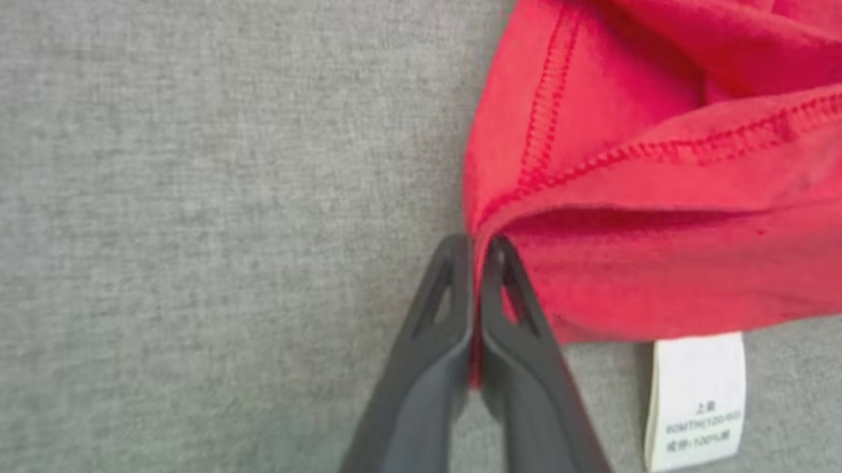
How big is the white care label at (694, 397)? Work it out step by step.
Actual size ≈ 3.1 cm
Opposite edges: (694, 338), (694, 465)
Size in the image = 465 - 338 = 127 px
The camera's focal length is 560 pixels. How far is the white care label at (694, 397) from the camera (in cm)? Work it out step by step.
Distance = focal length × actual size / size in the image = 560 × 3.1 / 127 = 13.7 cm
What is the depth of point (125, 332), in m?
0.103
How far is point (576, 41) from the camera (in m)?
0.151
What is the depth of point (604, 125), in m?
0.146
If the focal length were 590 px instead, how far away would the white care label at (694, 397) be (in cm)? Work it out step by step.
Distance = focal length × actual size / size in the image = 590 × 3.1 / 127 = 14.4 cm
